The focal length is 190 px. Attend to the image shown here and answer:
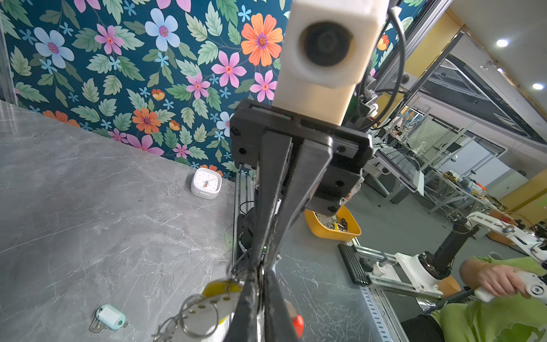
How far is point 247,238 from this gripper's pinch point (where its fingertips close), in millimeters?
466

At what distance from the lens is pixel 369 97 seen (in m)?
0.239

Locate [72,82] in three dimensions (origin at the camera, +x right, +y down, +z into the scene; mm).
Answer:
(-568, -255, 572)

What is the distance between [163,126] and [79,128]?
0.759 ft

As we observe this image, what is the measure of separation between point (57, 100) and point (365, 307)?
3.764 feet

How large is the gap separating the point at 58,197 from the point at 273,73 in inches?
24.50

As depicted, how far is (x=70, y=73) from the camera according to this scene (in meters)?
0.558

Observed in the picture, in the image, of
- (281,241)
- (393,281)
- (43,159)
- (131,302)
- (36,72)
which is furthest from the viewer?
(393,281)

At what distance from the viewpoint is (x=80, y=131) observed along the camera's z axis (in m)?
0.576

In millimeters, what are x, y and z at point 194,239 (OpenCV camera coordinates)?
(-179, 164, 504)

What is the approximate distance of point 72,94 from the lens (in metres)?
0.588

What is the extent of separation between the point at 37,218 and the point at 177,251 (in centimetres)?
27.3

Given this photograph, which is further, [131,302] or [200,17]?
[200,17]

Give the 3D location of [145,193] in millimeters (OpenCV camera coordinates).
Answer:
(-326, 52, 533)

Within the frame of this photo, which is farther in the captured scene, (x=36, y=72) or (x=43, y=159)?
(x=36, y=72)

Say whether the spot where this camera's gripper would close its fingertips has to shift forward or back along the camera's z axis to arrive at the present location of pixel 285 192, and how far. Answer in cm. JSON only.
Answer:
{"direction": "forward", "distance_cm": 2.4}

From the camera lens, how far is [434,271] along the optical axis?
768mm

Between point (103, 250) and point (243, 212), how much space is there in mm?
365

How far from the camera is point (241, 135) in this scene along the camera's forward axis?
144 millimetres

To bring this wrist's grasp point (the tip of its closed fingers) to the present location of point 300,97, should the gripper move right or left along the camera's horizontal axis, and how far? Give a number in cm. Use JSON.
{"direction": "right", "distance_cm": 2.7}

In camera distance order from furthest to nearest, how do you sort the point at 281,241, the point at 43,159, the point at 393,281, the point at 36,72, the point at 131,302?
the point at 393,281 → the point at 36,72 → the point at 43,159 → the point at 131,302 → the point at 281,241

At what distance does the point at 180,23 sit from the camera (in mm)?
517

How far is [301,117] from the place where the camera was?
14.2cm

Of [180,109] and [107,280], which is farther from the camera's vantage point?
[180,109]

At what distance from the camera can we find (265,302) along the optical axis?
0.239 ft

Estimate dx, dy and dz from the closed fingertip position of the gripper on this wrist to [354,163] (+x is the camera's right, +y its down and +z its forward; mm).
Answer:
(73, -58, 55)

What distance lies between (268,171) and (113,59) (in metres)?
0.681
